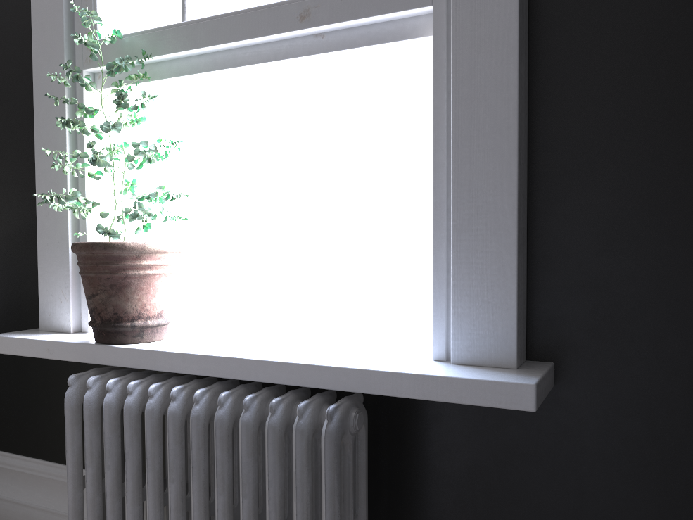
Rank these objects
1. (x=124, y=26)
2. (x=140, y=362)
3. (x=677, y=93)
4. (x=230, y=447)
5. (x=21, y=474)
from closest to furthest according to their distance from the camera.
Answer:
(x=677, y=93)
(x=230, y=447)
(x=140, y=362)
(x=124, y=26)
(x=21, y=474)

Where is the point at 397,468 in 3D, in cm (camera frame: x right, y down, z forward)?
(16, 65, 193)

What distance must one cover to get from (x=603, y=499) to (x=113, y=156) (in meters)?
1.85

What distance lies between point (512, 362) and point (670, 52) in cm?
88

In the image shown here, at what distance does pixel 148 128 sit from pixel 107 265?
960mm

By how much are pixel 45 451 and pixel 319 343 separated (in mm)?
1431

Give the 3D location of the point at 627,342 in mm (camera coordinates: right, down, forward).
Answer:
(739, 217, 1640)

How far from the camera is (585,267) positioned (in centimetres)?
168

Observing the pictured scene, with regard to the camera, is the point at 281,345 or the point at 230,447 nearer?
the point at 230,447

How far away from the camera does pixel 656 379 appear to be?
63.4 inches

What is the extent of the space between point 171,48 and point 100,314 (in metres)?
0.94

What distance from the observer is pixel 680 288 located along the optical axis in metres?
1.58

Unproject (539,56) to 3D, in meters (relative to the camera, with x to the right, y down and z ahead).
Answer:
(0.53, -0.56, 1.72)

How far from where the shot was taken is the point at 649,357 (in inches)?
63.7

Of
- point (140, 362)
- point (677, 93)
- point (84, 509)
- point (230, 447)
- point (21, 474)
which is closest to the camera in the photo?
point (677, 93)

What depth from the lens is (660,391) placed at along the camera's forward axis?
161 centimetres

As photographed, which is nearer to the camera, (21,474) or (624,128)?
(624,128)

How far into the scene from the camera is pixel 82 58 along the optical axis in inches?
92.1

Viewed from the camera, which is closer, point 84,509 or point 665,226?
point 665,226

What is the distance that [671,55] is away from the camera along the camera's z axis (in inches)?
62.3

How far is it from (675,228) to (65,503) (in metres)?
2.49

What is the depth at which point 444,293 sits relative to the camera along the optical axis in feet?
5.72

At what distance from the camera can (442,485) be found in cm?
187
